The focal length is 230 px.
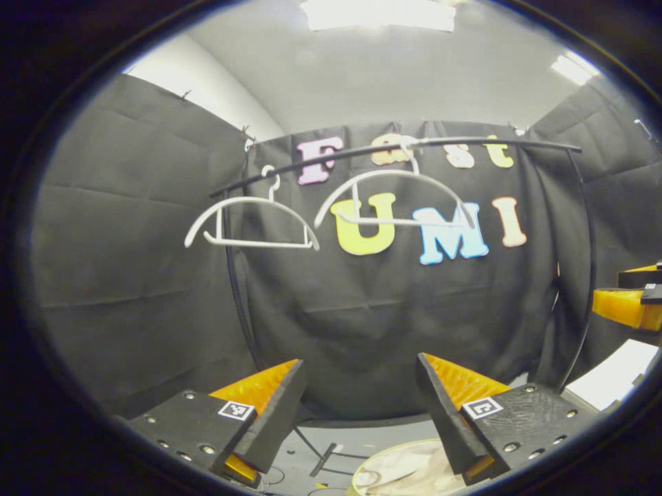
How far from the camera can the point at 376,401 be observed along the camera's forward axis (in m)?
0.826

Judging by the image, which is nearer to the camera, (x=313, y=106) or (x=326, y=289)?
(x=326, y=289)

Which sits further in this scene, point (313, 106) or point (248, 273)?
point (313, 106)

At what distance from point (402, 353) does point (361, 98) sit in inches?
108.65

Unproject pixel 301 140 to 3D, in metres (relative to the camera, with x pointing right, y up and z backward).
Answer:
(-0.218, 0.805, -1.303)

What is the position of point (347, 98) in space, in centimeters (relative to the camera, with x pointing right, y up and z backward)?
(12.2, 194.9, -197.5)

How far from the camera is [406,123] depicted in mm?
1111

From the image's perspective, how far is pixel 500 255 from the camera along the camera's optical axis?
78.2 centimetres

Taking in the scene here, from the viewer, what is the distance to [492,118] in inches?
69.24

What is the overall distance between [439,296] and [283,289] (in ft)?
2.467

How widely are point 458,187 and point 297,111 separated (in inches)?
88.87

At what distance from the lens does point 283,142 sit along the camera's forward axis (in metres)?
1.310

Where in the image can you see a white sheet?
(609,375)

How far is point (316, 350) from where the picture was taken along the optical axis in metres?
0.971

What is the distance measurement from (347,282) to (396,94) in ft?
7.965

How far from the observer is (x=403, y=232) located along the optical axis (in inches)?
37.56

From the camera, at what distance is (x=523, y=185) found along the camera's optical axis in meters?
0.783

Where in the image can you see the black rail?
(396, 146)

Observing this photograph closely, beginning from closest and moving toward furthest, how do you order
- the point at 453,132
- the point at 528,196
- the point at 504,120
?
the point at 528,196
the point at 453,132
the point at 504,120
